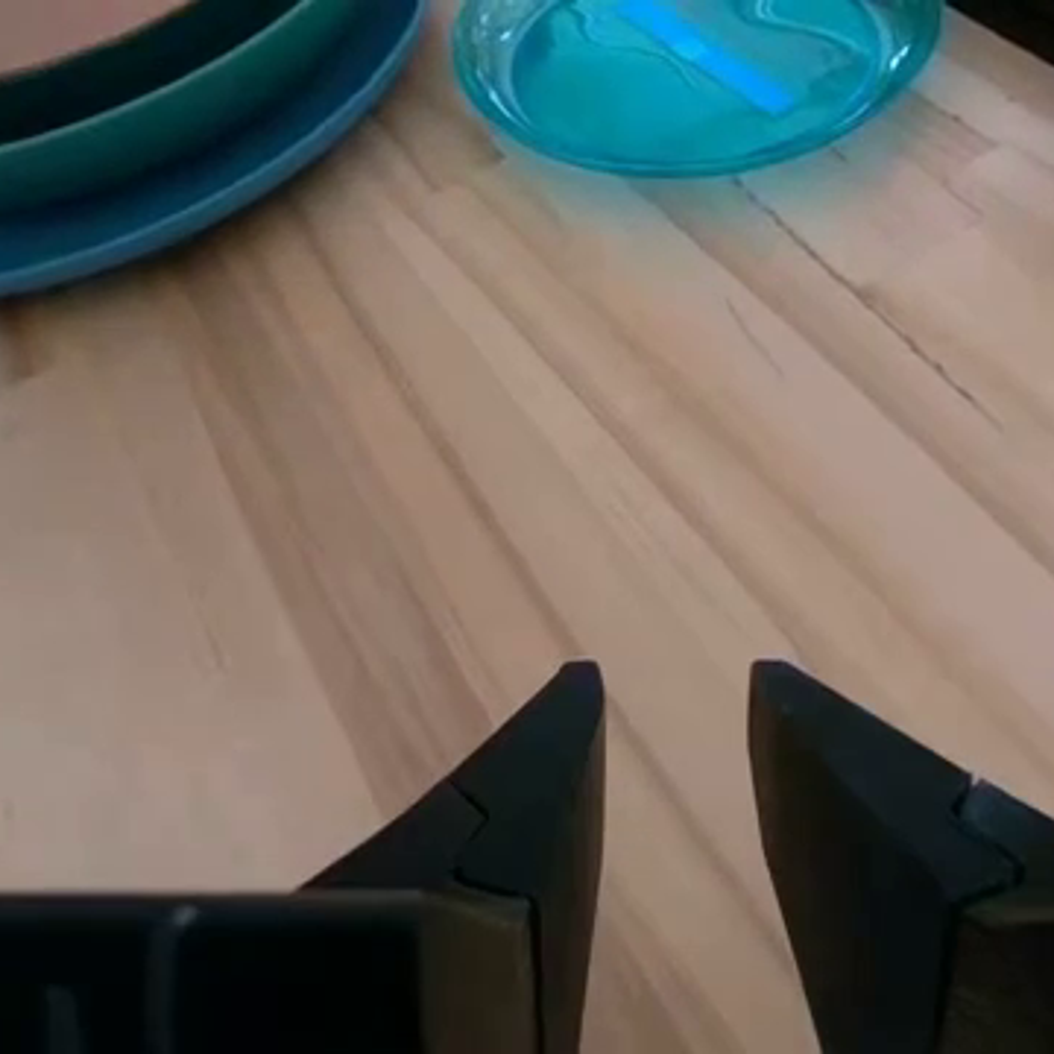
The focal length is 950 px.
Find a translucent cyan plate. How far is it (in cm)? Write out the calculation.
Position in the image: (642, 86)
Edges: (464, 87), (900, 87)
Span in the image = 900 - 464 = 436 px
True span: about 14.0 cm
Distance = focal length * true span / span in the image = 950 * 14.0 / 436 = 30.5 cm
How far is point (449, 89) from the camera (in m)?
0.32
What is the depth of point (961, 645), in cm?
19.8
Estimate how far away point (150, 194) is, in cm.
28.7
